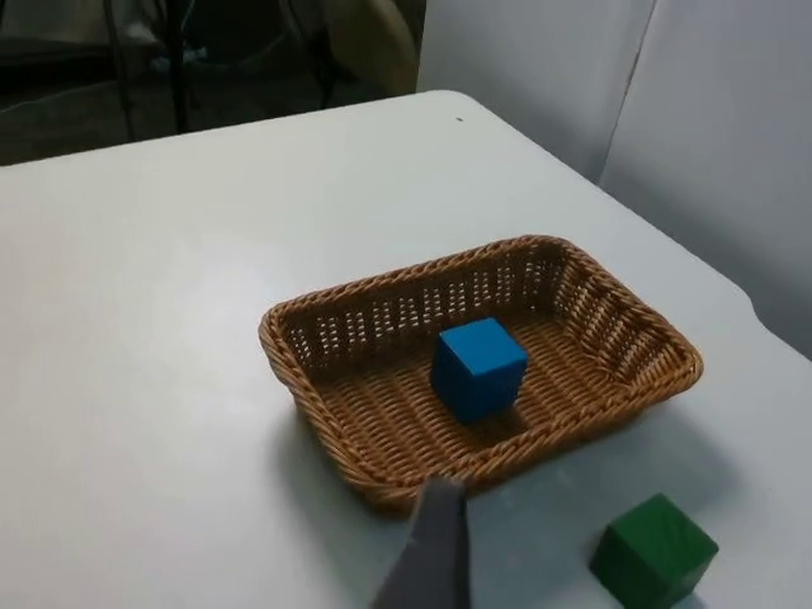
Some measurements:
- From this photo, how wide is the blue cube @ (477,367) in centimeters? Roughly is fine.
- It's about 8 centimeters across.
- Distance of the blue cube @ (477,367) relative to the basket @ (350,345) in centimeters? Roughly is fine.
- About 11 centimeters.
